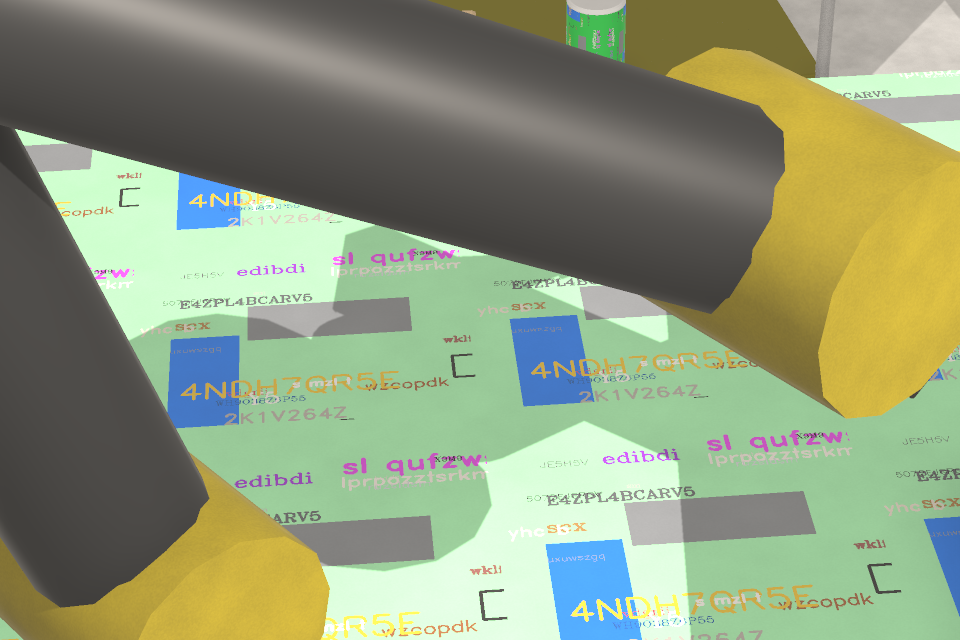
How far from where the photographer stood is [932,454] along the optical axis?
92.0 centimetres

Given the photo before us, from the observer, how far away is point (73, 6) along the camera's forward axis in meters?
0.530

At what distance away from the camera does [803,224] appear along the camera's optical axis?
2.002 feet

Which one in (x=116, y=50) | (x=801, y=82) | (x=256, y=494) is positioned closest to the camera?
(x=116, y=50)

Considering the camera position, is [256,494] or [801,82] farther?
[256,494]

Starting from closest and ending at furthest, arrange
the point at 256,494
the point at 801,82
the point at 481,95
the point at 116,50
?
the point at 116,50
the point at 481,95
the point at 801,82
the point at 256,494

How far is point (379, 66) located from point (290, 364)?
1.387 ft

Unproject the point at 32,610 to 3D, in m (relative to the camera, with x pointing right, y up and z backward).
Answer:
(-0.141, -0.092, -0.703)

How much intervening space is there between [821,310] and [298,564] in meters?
0.196

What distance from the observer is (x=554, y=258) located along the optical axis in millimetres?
610

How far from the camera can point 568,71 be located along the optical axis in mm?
596

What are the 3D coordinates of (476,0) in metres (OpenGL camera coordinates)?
(-0.005, 0.430, -3.000)

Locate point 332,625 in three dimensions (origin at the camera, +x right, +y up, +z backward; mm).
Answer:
(-56, -116, -843)

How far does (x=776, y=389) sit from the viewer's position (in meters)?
0.956

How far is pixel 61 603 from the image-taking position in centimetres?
68.7

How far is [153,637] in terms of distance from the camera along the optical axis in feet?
2.201

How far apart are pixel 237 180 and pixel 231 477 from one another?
14.05 inches

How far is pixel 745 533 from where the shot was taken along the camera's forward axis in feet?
2.894

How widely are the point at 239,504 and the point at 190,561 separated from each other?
0.036 meters

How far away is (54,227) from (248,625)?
159 millimetres

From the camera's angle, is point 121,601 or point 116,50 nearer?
point 116,50

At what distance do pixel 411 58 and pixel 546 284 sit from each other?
458mm
